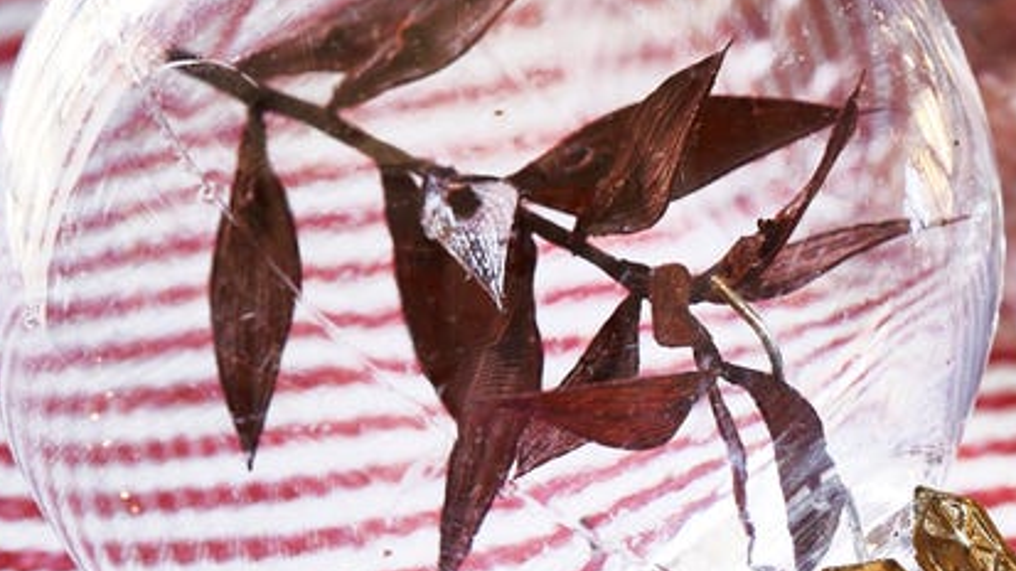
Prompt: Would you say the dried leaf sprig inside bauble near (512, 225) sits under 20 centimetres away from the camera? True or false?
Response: False.

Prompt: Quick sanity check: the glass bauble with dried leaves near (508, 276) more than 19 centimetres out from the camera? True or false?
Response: True.

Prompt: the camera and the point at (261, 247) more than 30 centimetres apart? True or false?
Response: True.

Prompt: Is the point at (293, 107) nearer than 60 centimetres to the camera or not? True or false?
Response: True.

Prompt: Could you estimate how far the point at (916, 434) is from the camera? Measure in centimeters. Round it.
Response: 47 centimetres.

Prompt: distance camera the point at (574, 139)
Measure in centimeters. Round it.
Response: 45 centimetres.

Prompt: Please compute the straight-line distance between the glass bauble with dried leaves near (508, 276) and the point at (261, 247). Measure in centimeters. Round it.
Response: 2 centimetres.

